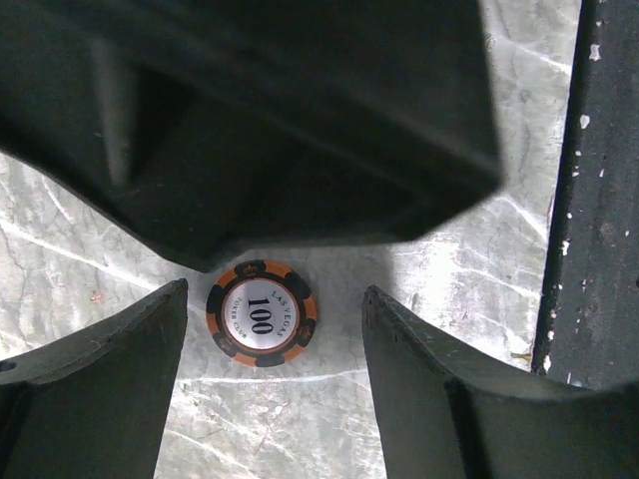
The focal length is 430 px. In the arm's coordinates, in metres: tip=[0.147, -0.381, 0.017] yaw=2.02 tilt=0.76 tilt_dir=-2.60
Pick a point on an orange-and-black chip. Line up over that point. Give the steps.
Orange-and-black chip: at (261, 312)
Going straight down, the gripper lands at: (275, 289)
Offset right in the picture ≈ -0.006 m
Offset up in the picture ≈ -0.009 m
Picture right, in the arm's axes = (cos(yaw), sin(yaw)) = (cos(2.02), sin(2.02)) = (-0.434, 0.901)
Picture up, in the arm's axes = (-sin(yaw), cos(yaw)) = (-0.901, -0.434)
Move = offset right * picture right + offset up * picture up = -0.006 * (-0.434, 0.901) + (-0.009) * (-0.901, -0.434) = (0.011, -0.002) m
Target = tip + move = (0.147, -0.381) + (0.011, -0.002) = (0.158, -0.383) m
Length of the move = sqrt(0.011^2 + (-0.002)^2) = 0.011 m
Already lined up (within 0.02 m)? 0.011 < 0.02, so yes
